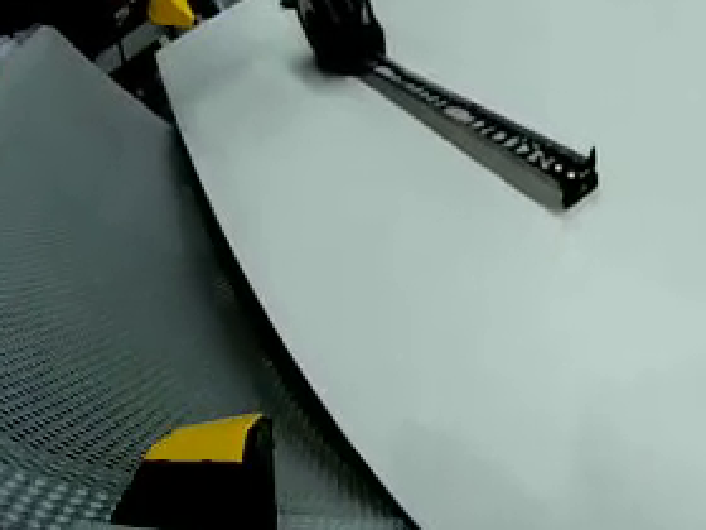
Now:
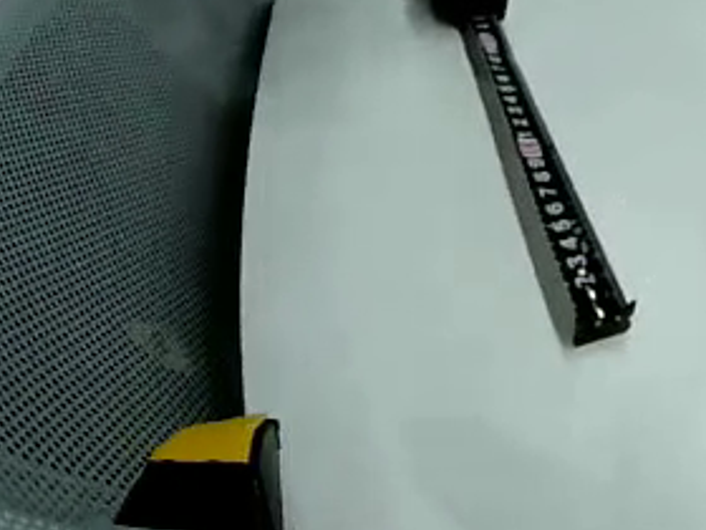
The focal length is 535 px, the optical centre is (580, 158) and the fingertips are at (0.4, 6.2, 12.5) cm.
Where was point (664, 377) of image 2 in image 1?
[639, 219]
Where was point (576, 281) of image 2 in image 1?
[543, 166]
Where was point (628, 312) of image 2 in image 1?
[591, 166]
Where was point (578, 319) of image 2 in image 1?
[561, 186]
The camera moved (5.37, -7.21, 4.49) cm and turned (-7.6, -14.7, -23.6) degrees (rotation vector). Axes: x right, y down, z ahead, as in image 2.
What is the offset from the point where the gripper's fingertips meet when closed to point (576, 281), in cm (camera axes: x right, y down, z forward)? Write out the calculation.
Match in image 1: (543, 166)
Lens distortion: small
Without the rotation = (543, 166) rotated by (7.6, 14.7, 23.6) degrees = (693, 109)
Parallax in y = 109 − 281 = -172 px
Pixels from centre = 109 − 158 = -49 px
Depth = (focal length × move down − pixels from centre × move ahead) ÷ parallax = (535 × (-7.21) − (-49) × 4.49) ÷ (-172) = (-3857.35 − (-220.01)) ÷ (-172) = -3637.34 ÷ (-172) = 21.1 cm
Right of the camera = (x − centre x) × depth ÷ focal length = (576 − 580) × 21.1 ÷ 535 = -0.2 cm
Down from the camera = (y − centre y) × depth ÷ focal length = (281 − 158) × 21.1 ÷ 535 = 4.9 cm
From the fingertips = (right, down, depth) − fingertips = (-0.2, 4.9, 21.1) − (0.4, 6.2, 12.5) = (-0.6, -1.3, 8.6) cm
Between the fingers? no
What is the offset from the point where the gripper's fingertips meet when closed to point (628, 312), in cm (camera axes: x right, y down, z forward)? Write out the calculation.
Match in image 1: (591, 166)
Lens distortion: small
Without the rotation = (591, 166) rotated by (7.6, 14.7, 23.6) degrees = (739, 128)
Parallax in y = 128 − 312 = -184 px
Pixels from centre = 128 − 158 = -30 px
Depth = (focal length × move down − pixels from centre × move ahead) ÷ parallax = (535 × (-7.21) − (-30) × 4.49) ÷ (-184) = (-3857.35 − (-134.7)) ÷ (-184) = -3722.65 ÷ (-184) = 20.2 cm
Right of the camera ≈ 1.9 cm
Down from the camera ≈ 6.0 cm
From the fingertips = (right, down, depth) − fingertips = (1.9, 6.0, 20.2) − (0.4, 6.2, 12.5) = (1.5, -0.2, 7.7) cm
Between the fingers? no
